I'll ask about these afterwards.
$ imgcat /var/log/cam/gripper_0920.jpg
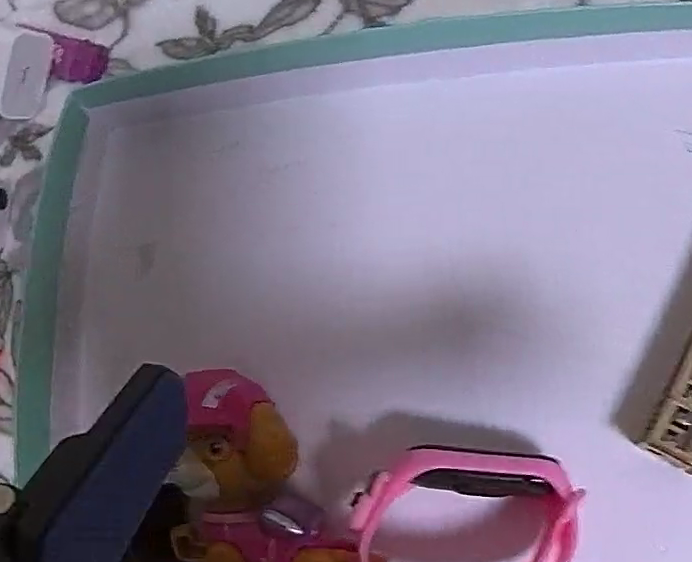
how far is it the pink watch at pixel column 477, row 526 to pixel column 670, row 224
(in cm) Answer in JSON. {"answer_cm": 11.7}
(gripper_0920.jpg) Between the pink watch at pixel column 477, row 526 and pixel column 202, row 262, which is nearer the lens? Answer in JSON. {"answer": "pink watch at pixel column 477, row 526"}
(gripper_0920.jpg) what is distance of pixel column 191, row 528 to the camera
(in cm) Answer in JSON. {"answer_cm": 16.5}
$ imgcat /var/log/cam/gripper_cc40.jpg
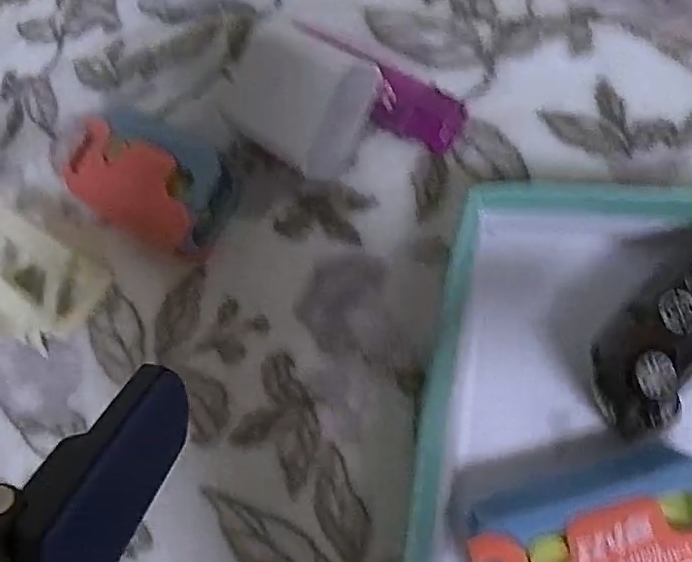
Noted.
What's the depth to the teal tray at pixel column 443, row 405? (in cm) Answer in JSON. {"answer_cm": 16.2}
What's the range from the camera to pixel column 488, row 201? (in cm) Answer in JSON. {"answer_cm": 16.9}
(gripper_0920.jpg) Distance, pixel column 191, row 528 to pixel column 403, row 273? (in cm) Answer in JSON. {"answer_cm": 10.6}
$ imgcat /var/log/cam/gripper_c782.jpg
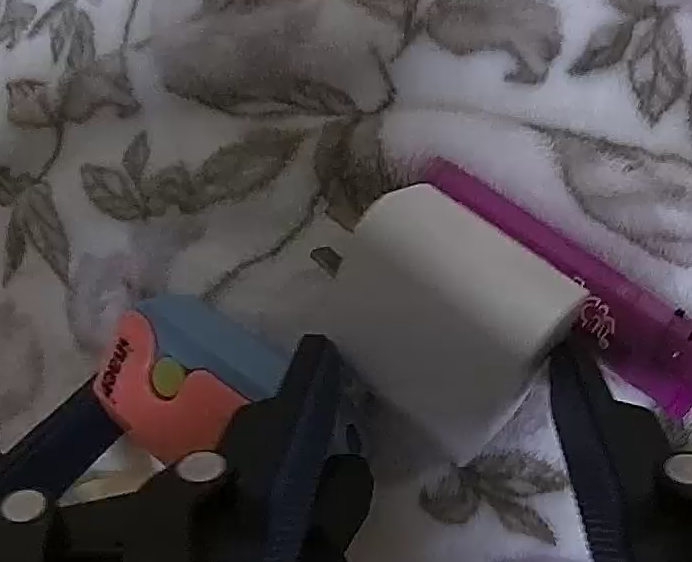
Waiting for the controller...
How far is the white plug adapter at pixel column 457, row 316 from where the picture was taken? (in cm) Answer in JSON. {"answer_cm": 11.0}
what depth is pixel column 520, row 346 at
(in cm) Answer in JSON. {"answer_cm": 10.4}
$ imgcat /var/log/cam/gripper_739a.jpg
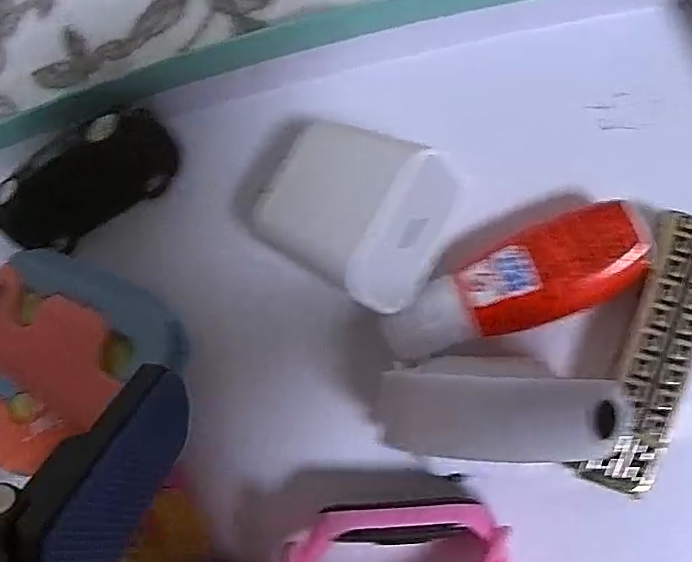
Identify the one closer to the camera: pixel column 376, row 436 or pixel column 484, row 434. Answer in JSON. {"answer": "pixel column 484, row 434"}
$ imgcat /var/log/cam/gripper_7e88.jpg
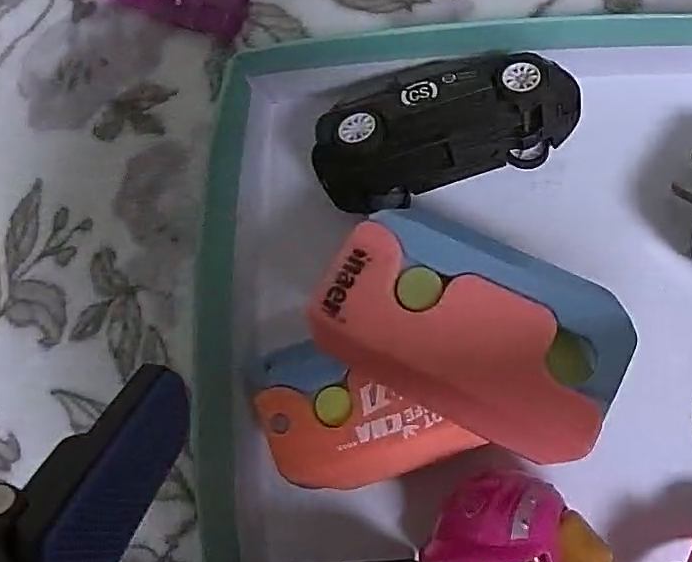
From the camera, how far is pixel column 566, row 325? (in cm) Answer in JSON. {"answer_cm": 12.7}
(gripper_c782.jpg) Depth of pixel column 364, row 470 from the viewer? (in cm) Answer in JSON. {"answer_cm": 12.8}
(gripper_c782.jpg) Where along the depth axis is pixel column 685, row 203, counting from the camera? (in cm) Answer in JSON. {"answer_cm": 11.6}
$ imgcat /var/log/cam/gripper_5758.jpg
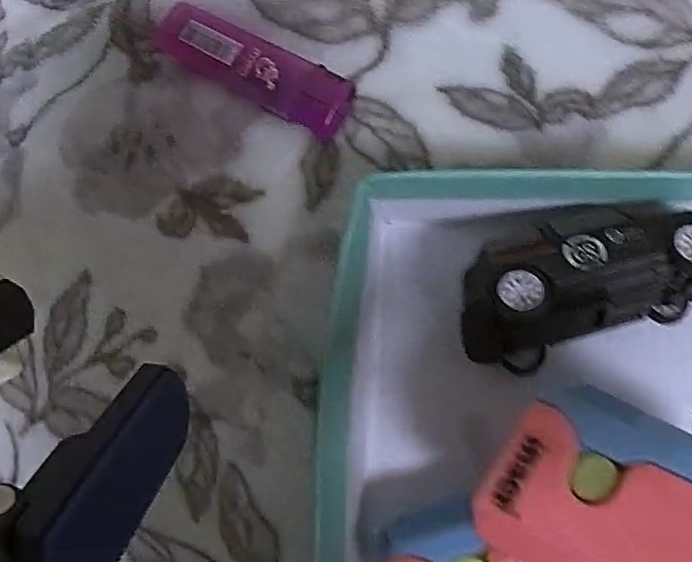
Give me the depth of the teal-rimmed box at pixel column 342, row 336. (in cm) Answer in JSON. {"answer_cm": 14.9}
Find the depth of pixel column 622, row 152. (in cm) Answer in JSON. {"answer_cm": 17.1}
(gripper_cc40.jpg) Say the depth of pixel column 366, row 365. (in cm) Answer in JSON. {"answer_cm": 19.6}
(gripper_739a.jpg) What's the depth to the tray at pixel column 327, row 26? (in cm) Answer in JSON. {"answer_cm": 17.8}
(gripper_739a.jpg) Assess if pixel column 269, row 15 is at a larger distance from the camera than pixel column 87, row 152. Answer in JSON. {"answer": true}
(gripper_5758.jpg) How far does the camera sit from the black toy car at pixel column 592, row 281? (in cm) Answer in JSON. {"answer_cm": 13.3}
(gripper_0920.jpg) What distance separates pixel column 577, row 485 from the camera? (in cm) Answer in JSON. {"answer_cm": 17.1}
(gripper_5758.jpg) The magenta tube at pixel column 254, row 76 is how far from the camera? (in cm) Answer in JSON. {"answer_cm": 18.9}
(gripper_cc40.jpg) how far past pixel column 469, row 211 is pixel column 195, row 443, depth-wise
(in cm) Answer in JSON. {"answer_cm": 3.8}
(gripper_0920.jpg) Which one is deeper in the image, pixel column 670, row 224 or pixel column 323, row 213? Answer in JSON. {"answer": "pixel column 323, row 213"}
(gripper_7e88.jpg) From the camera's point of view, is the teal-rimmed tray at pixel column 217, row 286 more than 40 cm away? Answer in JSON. {"answer": false}
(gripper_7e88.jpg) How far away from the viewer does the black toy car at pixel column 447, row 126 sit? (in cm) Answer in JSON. {"answer_cm": 15.1}
